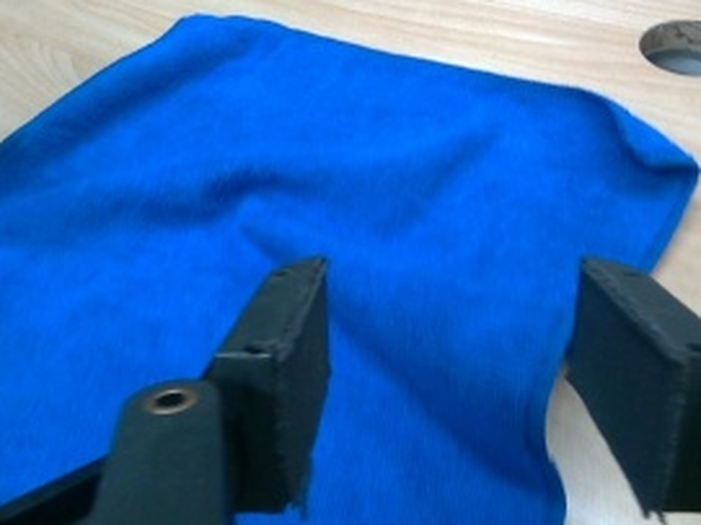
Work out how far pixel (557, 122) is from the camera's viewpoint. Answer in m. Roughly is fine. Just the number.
0.24
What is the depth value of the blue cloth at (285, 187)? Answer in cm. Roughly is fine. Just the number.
25
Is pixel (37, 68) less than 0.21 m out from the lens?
No
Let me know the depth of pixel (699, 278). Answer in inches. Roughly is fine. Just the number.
7
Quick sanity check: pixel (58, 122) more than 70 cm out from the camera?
No
